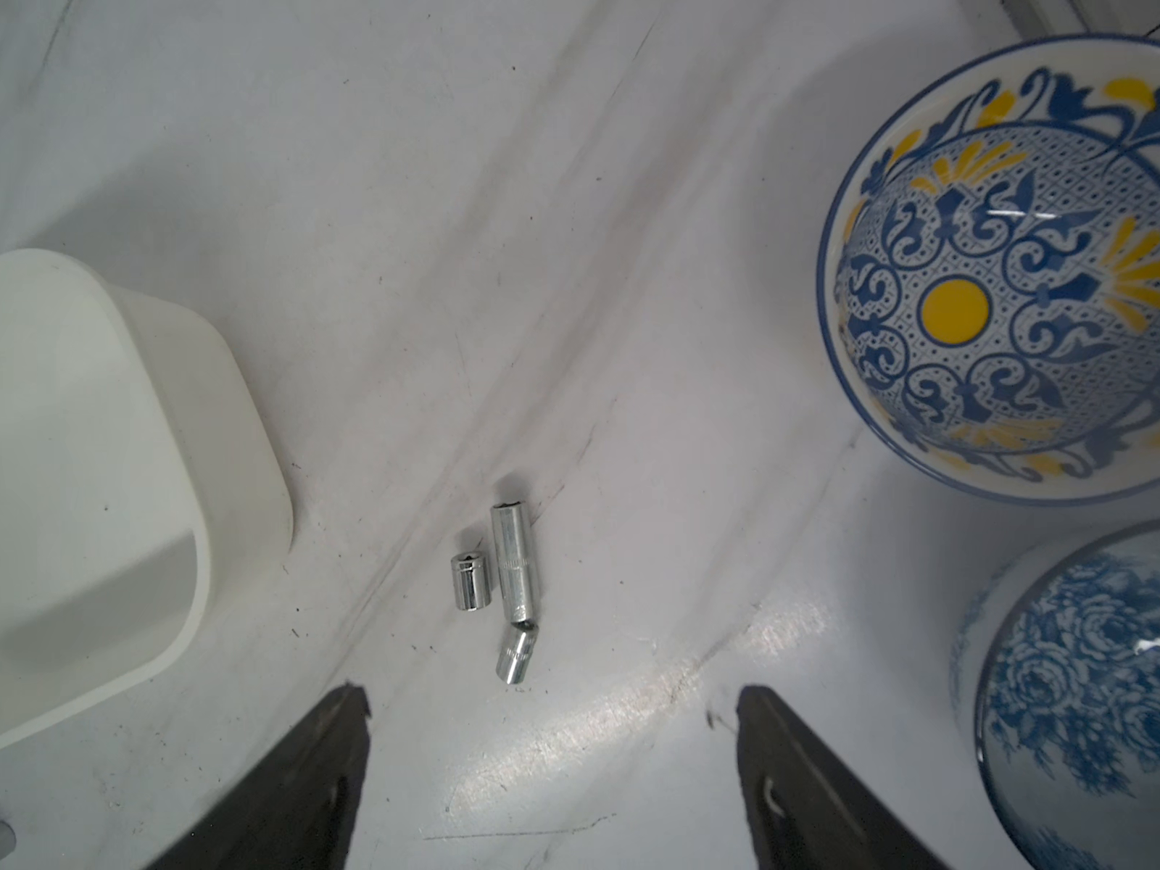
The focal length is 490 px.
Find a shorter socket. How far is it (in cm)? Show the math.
Location: (466, 566)
Endpoints: (466, 552), (475, 609)
Span in pixels = sqrt((475 - 466)**2 + (609 - 552)**2) = 58 px
Actual span ~ 2.5 cm
Distance = focal length * actual span / span in pixels = 490 * 2.5 / 58 = 21.1 cm
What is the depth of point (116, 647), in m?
0.267
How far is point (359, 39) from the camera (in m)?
0.223
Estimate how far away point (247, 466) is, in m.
0.213
